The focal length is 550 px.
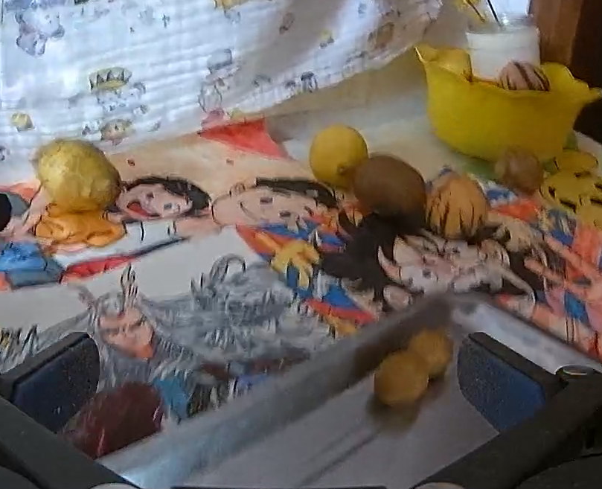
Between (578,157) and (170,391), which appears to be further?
(578,157)

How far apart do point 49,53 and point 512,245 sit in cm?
39.7

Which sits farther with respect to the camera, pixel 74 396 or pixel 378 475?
pixel 378 475

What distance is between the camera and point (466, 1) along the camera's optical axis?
58.5 centimetres

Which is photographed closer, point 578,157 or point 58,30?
point 58,30

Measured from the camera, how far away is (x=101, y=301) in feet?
1.079

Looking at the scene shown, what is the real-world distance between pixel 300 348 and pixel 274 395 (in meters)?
0.051

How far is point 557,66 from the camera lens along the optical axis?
0.622 m

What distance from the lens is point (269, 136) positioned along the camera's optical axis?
1.846ft

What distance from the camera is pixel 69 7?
0.356 metres

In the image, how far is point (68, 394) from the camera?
0.106 meters

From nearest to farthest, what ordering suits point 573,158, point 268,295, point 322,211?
point 268,295 → point 322,211 → point 573,158

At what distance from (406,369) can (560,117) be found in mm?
372

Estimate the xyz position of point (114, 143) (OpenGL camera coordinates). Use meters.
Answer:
(-0.157, 0.084, -0.446)

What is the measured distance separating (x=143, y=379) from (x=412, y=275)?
20.7 centimetres

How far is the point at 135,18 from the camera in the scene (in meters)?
0.393

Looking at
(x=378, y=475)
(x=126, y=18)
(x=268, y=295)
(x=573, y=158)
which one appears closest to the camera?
(x=378, y=475)

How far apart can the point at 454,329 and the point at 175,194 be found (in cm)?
25.7

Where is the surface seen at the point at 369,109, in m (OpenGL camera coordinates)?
(0.082, 0.160, -0.644)

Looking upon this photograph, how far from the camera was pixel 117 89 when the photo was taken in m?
0.413

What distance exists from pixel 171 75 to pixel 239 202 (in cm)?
12.1

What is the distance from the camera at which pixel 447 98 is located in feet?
1.840

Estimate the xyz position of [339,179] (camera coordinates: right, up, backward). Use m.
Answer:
(0.034, 0.056, -0.483)
